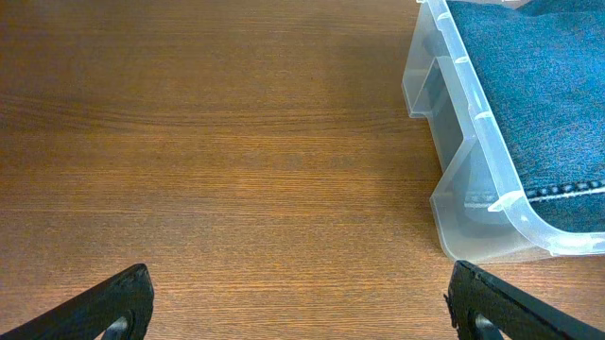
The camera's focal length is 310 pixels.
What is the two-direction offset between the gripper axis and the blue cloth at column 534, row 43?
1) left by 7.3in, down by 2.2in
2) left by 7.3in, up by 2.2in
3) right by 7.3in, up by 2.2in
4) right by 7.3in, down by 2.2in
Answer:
3
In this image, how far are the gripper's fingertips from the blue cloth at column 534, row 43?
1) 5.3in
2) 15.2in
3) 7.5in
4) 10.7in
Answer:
4
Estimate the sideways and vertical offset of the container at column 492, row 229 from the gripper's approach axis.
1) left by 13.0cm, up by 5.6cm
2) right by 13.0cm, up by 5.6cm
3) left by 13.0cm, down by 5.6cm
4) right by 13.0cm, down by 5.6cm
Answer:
4
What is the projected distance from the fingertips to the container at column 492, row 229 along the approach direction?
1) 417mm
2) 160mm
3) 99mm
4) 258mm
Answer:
3
